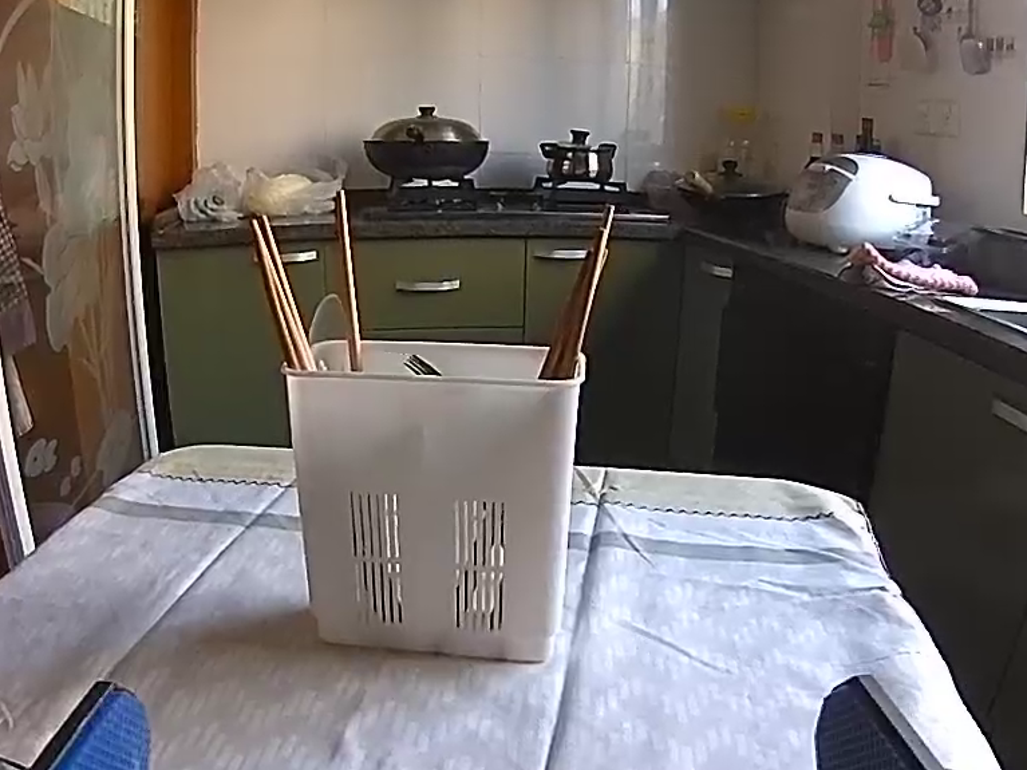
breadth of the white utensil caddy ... 13.6 cm.
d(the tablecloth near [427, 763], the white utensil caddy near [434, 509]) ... 12.3 cm.
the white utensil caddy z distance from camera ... 40.4 cm.
